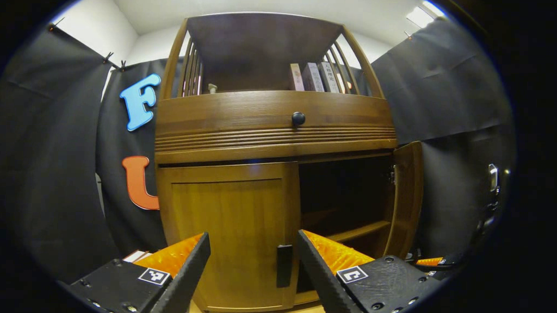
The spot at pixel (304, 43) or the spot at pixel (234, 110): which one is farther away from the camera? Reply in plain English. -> Of the spot at pixel (304, 43) and the spot at pixel (234, 110), the more remote from the camera is the spot at pixel (304, 43).
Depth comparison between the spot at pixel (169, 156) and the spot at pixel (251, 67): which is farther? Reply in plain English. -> Out of the spot at pixel (169, 156) and the spot at pixel (251, 67), the one further from the camera is the spot at pixel (251, 67).
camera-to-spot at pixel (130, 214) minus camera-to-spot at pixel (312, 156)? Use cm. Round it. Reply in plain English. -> The additional distance from the camera to the spot at pixel (130, 214), beyond the spot at pixel (312, 156), is 22 centimeters.
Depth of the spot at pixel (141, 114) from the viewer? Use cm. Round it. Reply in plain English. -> The estimated depth of the spot at pixel (141, 114) from the camera is 62 centimeters.
